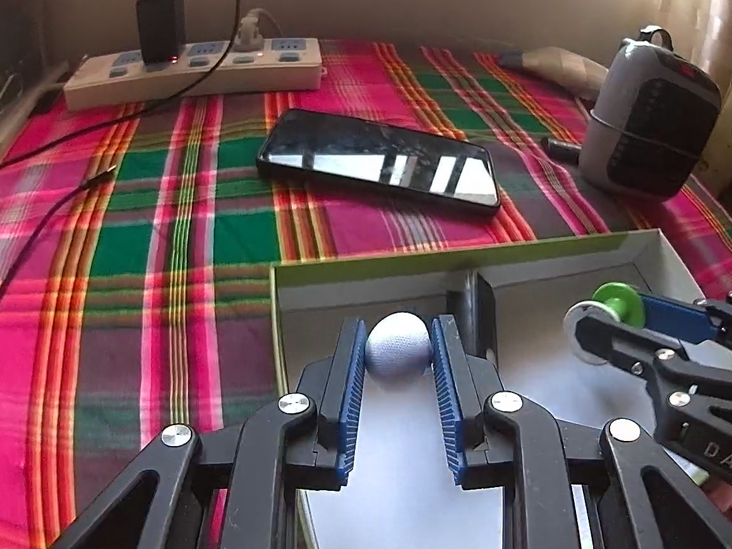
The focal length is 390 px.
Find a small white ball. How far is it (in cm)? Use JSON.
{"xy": [398, 347], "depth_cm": 11.0}
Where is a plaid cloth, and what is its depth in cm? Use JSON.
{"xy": [131, 325], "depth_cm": 15.2}
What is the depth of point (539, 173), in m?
0.300
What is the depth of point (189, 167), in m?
0.234
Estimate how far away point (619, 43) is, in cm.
55.0
